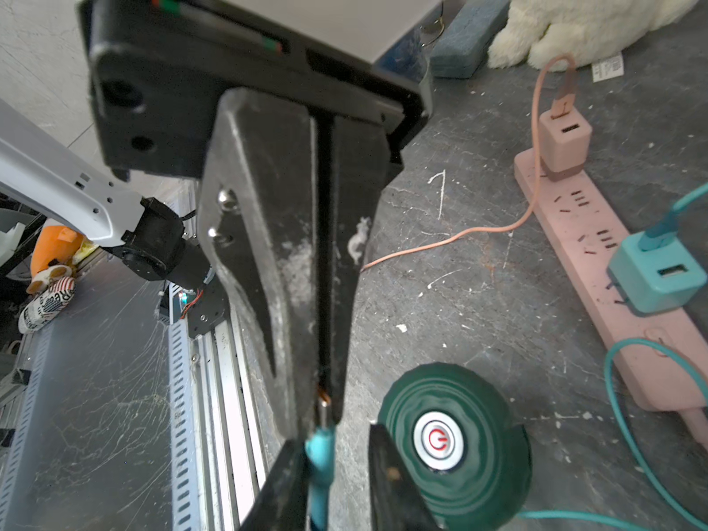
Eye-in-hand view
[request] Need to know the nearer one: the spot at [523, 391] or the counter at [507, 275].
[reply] The spot at [523, 391]
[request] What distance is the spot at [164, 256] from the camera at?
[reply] About 38.2 cm
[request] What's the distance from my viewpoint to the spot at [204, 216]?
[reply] About 8.9 cm
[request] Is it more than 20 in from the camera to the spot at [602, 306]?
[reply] No
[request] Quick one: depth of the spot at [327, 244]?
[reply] About 8.9 cm
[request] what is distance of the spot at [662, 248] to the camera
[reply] About 19.4 cm
